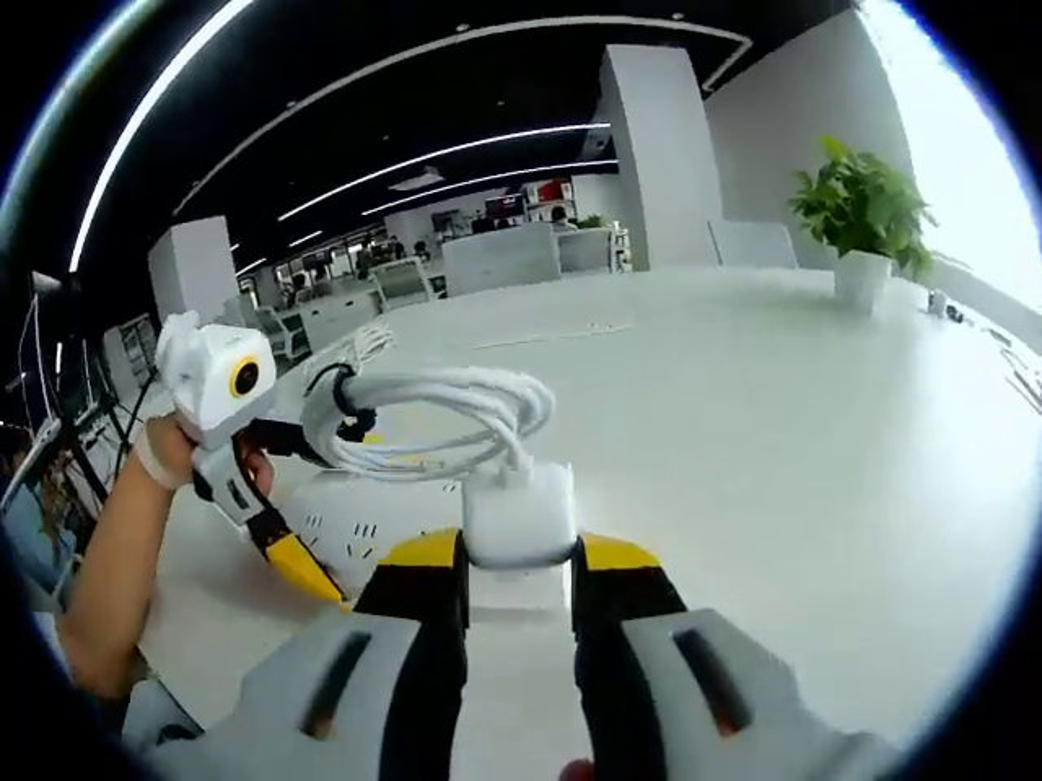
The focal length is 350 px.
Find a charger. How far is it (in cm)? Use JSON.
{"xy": [518, 518], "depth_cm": 10.3}
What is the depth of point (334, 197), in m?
3.958
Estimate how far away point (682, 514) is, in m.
0.183
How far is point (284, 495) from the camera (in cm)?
25.6
